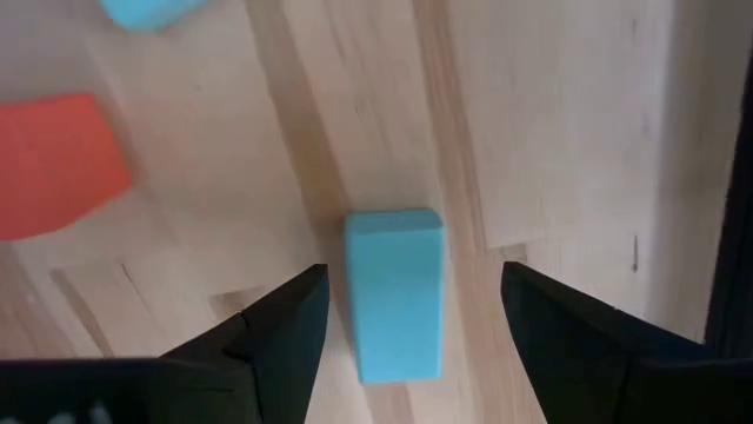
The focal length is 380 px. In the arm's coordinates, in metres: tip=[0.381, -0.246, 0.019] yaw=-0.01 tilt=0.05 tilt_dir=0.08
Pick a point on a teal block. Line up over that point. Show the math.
Teal block: pixel (394, 293)
Where the gripper would land: (417, 263)
Gap right in the image ≈ -0.007 m
Gap up in the image ≈ -0.011 m
Image right, in the arm's axes = (cos(yaw), sin(yaw)) = (cos(-0.01), sin(-0.01)) = (1.000, -0.010)
Image up, in the arm's axes = (-sin(yaw), cos(yaw)) = (0.010, 1.000)
Move = gap right × image right + gap up × image up = -0.007 × (1.000, -0.010) + (-0.011) × (0.010, 1.000) = (-0.007, -0.011) m
Target = tip + move = (0.381, -0.246) + (-0.007, -0.011) = (0.374, -0.257) m
Distance to move = √((-0.007)² + (-0.011)²) = 0.013 m
Already lined up (within 0.02 m)? 0.013 < 0.02, so yes
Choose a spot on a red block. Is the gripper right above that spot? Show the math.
Red block: pixel (52, 165)
Where the gripper would land: (417, 263)
Gap right in the image ≈ -0.089 m
Gap up in the image ≈ 0.034 m
Image right, in the arm's axes = (cos(yaw), sin(yaw)) = (cos(-0.01), sin(-0.01)) = (1.000, -0.010)
Image up, in the arm's axes = (-sin(yaw), cos(yaw)) = (0.010, 1.000)
Move = gap right × image right + gap up × image up = -0.089 × (1.000, -0.010) + 0.034 × (0.010, 1.000) = (-0.089, 0.035) m
Target = tip + move = (0.381, -0.246) + (-0.089, 0.035) = (0.292, -0.211) m
Distance to move = √((-0.089)² + 0.035²) = 0.096 m
Lined up (within 0.02 m)? 0.096 ≥ 0.02, so no
